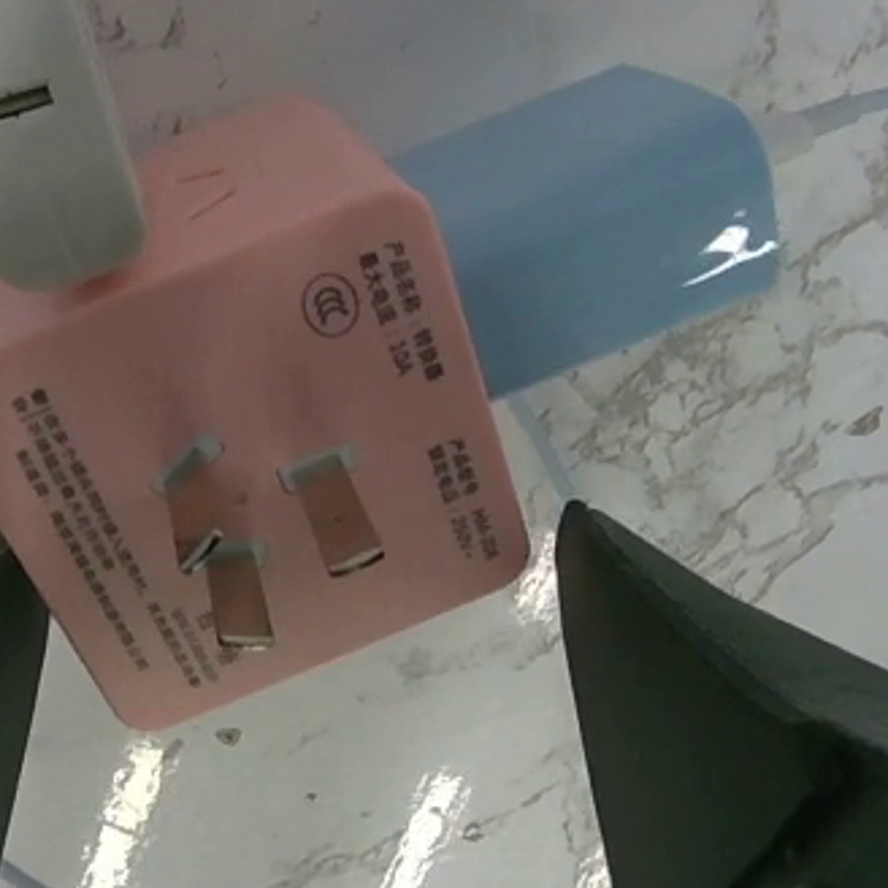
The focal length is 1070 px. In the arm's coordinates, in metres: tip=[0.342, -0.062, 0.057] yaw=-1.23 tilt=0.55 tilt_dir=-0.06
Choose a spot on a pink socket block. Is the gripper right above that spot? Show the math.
Pink socket block: at (282, 334)
Spot straight below the gripper: (301, 540)
Error right in the picture ≈ -0.006 m
Error up in the picture ≈ 0.037 m
Picture right, in the arm's axes = (cos(yaw), sin(yaw)) = (cos(-1.23), sin(-1.23)) = (0.334, -0.942)
Picture up, in the arm's axes = (-sin(yaw), cos(yaw)) = (0.942, 0.334)
Move = error right * picture right + error up * picture up = -0.006 * (0.334, -0.942) + 0.037 * (0.942, 0.334) = (0.033, 0.018) m
Goal = tip + move = (0.342, -0.062) + (0.033, 0.018) = (0.375, -0.044) m
Distance to move = sqrt(0.033^2 + 0.018^2) = 0.038 m
Lined up (within 0.02 m)? 0.038 >= 0.02, so no
